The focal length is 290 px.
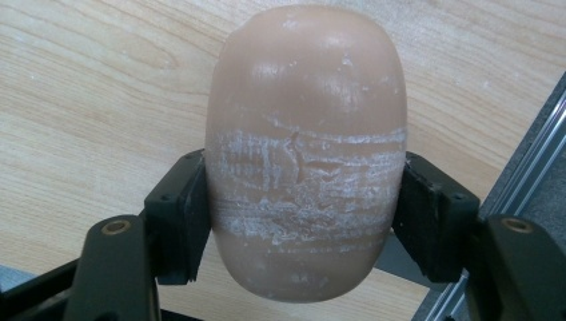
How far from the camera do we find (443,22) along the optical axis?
0.113 m

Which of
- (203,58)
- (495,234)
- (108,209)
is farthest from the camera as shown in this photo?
(108,209)

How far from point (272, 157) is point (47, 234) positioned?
139 mm

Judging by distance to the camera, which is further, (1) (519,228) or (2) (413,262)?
(2) (413,262)

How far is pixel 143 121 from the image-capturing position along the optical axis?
12.5 cm

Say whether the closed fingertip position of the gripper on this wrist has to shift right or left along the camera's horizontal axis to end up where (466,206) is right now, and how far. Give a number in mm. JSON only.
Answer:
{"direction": "right", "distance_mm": 34}

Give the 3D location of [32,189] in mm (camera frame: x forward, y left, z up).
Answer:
(135, 117, -14)

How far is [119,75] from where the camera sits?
119mm

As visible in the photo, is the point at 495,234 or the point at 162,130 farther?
the point at 162,130

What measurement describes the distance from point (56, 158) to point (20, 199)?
0.098 ft

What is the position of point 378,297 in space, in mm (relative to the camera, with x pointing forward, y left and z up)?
(153, -51, -73)

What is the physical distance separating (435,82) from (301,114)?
0.269ft

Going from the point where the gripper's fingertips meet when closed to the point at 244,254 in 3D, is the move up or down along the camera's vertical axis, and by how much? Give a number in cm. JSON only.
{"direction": "down", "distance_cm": 1.9}

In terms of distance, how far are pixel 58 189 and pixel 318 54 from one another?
0.138m

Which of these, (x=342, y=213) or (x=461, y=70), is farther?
(x=461, y=70)

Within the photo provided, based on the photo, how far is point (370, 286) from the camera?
0.495ft

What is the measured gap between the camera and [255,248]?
7.8 centimetres

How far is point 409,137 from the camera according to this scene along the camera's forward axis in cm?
12.7

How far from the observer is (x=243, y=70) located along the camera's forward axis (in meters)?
0.068

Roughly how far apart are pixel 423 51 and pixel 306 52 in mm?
75

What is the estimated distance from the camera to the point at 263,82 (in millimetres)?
67

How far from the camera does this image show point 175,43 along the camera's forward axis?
11.5cm

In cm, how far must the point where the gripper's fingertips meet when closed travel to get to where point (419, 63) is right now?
6.6

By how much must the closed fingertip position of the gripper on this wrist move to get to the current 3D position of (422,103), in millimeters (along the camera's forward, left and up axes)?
(10, -50, 30)

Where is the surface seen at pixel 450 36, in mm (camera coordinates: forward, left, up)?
(114, -67, 49)

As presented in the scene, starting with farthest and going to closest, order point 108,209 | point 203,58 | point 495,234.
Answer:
point 108,209, point 203,58, point 495,234
